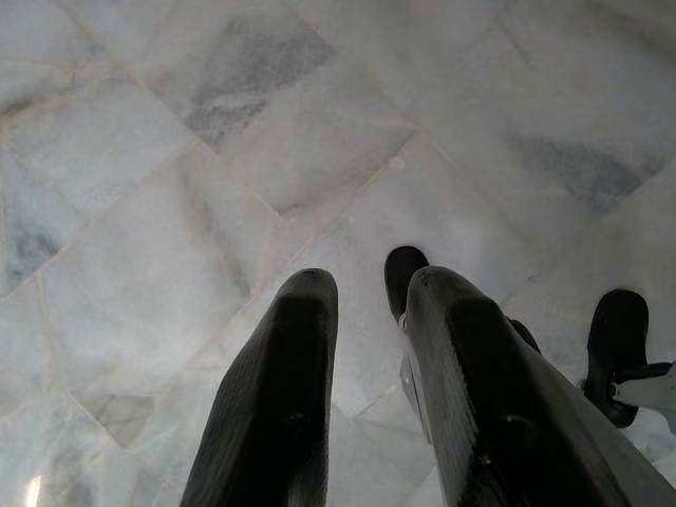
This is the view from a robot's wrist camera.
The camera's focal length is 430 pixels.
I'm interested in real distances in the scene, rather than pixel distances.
Judging from the image, how far is the spot at (386,289) from the spot at (651,349)? No need to be exact. about 0.40 metres
Using depth, how far is the spot at (237,118) from the spot at (139,380)? No need to be exact. about 0.45 metres
Quick check: how far is the spot at (532,106) from the spot at (541,60)? No need to be exact. about 0.07 metres
